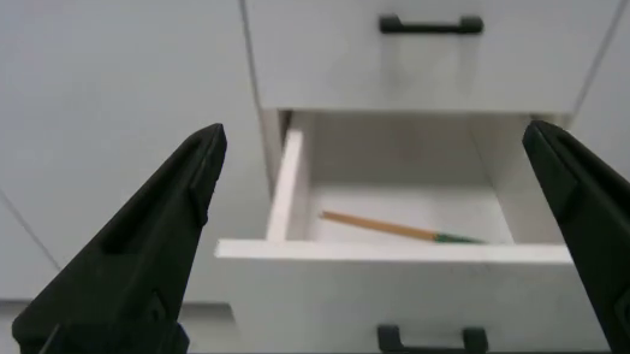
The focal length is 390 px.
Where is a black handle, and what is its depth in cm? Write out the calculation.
Pixel: (469, 27)
Opposite edges: (379, 24), (483, 24)
Size in the image = 483 − 379 = 104 px
Real size ≈ 10.3 cm
Distance from the camera = focal length × real size ÷ size in the image = 390 × 10.3 ÷ 104 = 38.6 cm
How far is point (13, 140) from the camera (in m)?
0.490
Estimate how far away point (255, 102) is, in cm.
45.5
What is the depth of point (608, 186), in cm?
9.7
